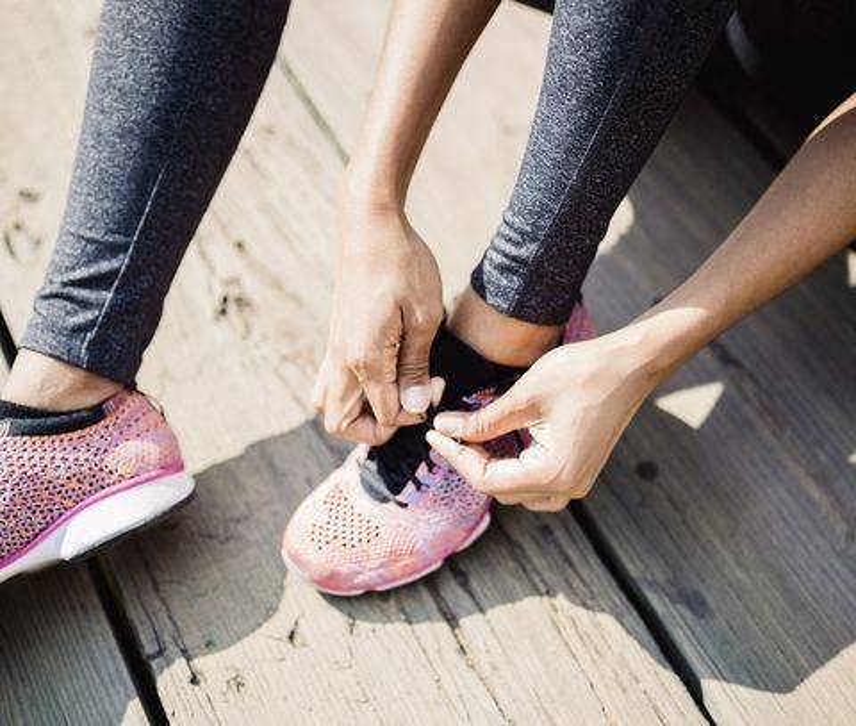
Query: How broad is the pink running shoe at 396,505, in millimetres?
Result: 91 millimetres
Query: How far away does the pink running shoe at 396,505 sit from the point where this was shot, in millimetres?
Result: 872 millimetres
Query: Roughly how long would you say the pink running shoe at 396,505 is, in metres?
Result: 0.240 metres
